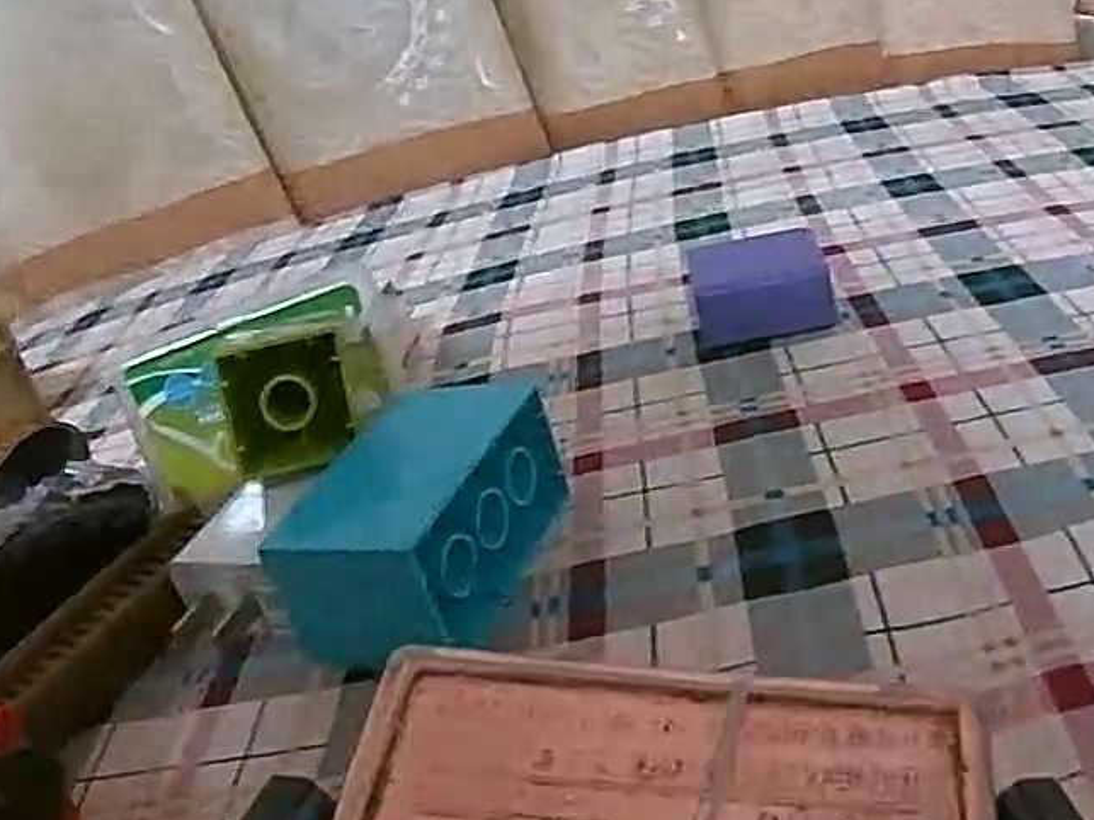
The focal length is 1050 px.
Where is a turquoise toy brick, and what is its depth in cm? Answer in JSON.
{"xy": [422, 529], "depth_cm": 19.1}
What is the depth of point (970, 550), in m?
0.198
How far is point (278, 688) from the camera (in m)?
0.209
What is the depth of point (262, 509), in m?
0.234
